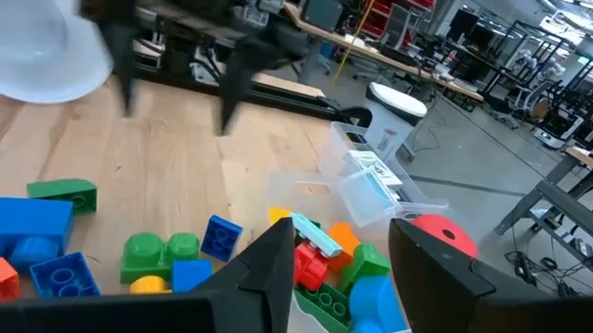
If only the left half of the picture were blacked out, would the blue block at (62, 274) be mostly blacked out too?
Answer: yes
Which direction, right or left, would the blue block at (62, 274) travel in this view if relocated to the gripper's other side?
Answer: right
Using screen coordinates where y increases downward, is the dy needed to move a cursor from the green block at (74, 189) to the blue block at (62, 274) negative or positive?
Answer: positive
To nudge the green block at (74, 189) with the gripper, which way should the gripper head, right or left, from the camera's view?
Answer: left
